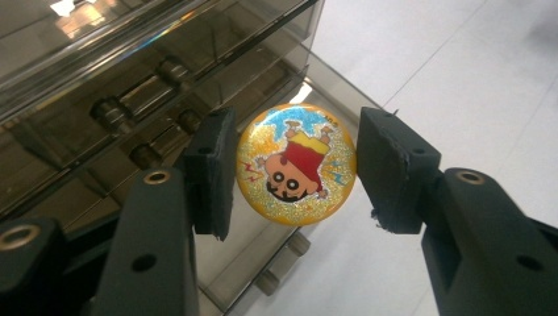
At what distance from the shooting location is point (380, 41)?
0.242 meters

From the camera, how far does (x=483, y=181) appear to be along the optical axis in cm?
7.0

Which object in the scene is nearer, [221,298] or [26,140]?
[26,140]

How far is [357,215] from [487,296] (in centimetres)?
13.1

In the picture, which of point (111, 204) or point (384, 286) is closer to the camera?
point (111, 204)

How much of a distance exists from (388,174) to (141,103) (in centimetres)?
8.1

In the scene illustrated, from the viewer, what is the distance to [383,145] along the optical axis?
84 millimetres

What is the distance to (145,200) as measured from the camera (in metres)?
0.064

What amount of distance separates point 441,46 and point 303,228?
0.206m

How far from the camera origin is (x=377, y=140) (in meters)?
0.088

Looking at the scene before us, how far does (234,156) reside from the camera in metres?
0.099

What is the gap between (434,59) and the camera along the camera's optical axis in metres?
0.241

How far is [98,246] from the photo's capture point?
0.205 ft

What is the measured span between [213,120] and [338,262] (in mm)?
116

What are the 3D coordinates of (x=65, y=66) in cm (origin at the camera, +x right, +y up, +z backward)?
(-6.0, 2.6, -8.0)

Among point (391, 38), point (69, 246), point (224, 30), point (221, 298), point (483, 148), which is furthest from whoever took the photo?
point (391, 38)

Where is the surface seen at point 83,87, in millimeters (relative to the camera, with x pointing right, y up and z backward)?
(-56, 20, -81)

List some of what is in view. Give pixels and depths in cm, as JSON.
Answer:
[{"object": "smoked plastic box", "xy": [130, 79], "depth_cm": 9.3}, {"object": "round cartoon badge", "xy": [296, 163], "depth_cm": 9.1}]
